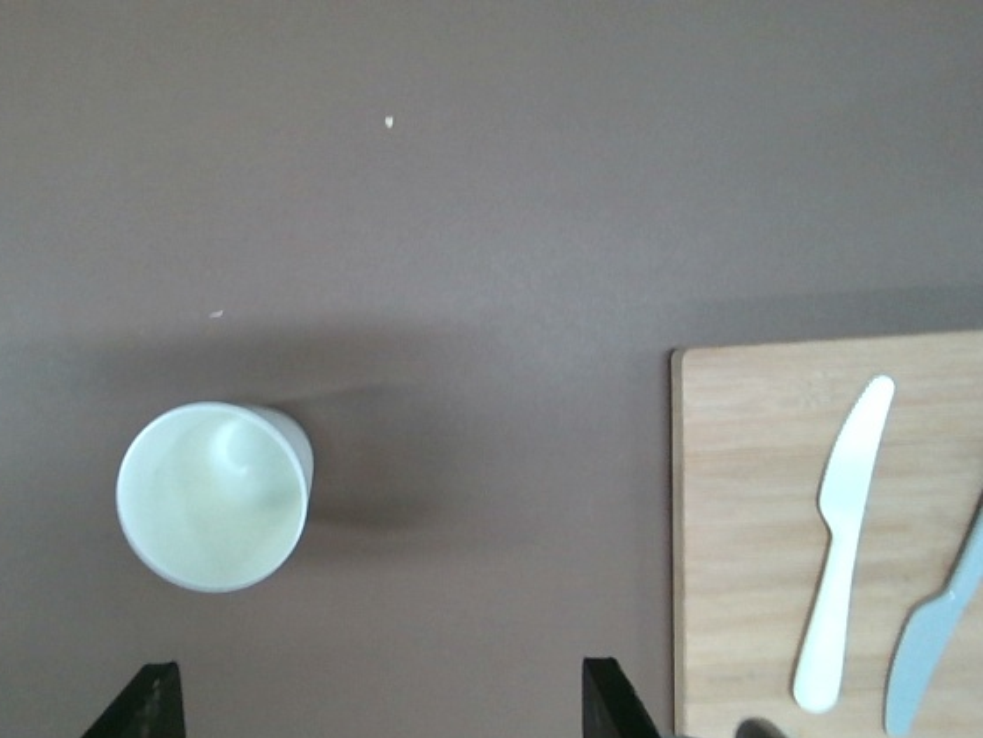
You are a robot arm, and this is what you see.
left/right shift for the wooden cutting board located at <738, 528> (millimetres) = 170 to the right
